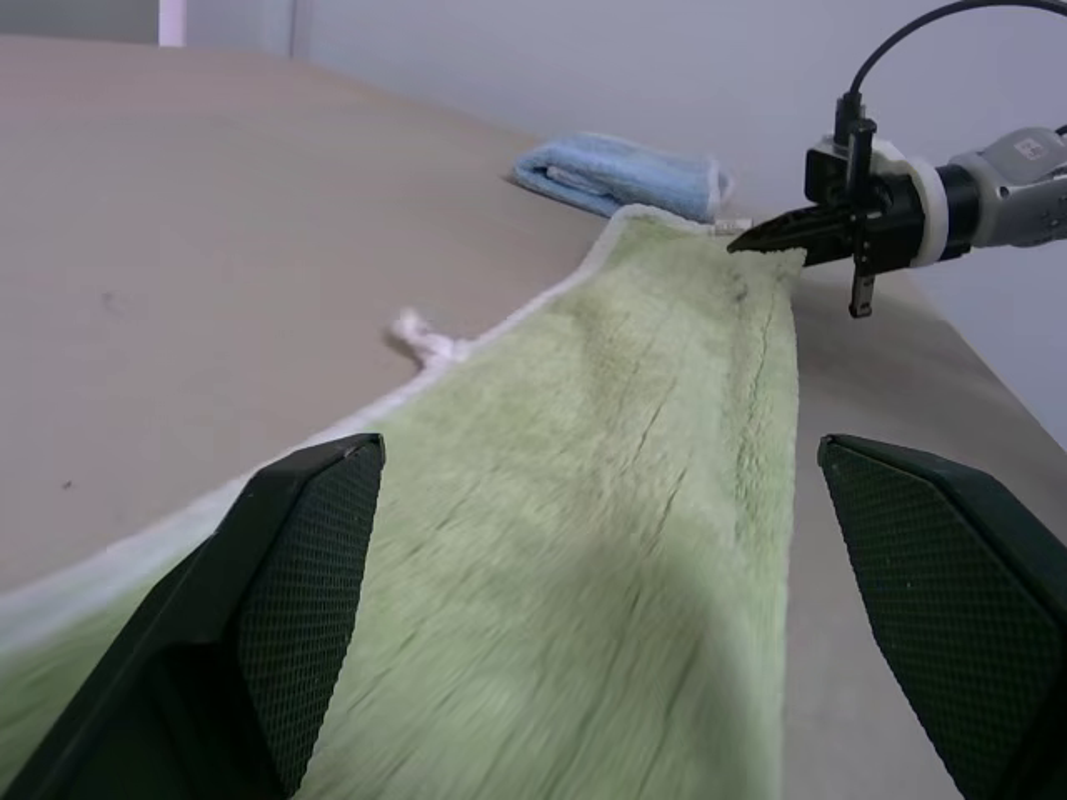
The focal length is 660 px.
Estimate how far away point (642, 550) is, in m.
0.151
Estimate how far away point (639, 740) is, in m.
0.109
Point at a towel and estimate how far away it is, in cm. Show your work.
Position in the image: (597, 174)
Opposite edges: (521, 158), (725, 201)
Span in the image = sqrt((725 - 521)^2 + (201 - 158)^2) = 208 px
Real span: about 15.4 cm
Distance = focal length * real span / span in the image = 660 * 15.4 / 208 = 48.9 cm
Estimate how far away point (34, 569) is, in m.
0.123
